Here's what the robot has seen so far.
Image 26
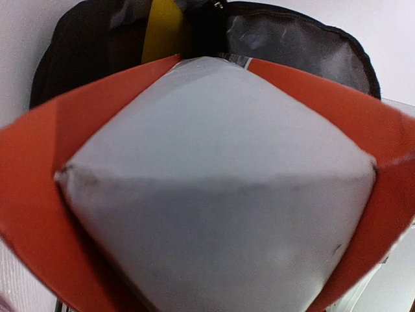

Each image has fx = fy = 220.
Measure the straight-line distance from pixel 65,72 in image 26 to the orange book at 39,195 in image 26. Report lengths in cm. 7.4 cm.
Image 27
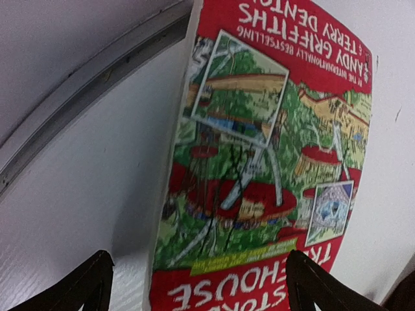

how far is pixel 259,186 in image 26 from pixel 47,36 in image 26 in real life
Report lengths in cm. 17.5 cm.
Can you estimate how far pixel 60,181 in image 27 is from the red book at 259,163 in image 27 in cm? 9.4 cm.
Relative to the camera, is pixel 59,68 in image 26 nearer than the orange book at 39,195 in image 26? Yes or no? No.
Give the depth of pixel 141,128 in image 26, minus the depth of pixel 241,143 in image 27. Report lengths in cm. -2.4 cm.
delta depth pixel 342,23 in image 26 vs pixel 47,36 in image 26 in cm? 24.5 cm.
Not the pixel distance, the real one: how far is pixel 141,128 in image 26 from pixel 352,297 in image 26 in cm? 55.7 cm.
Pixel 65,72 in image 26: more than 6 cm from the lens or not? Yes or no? Yes.
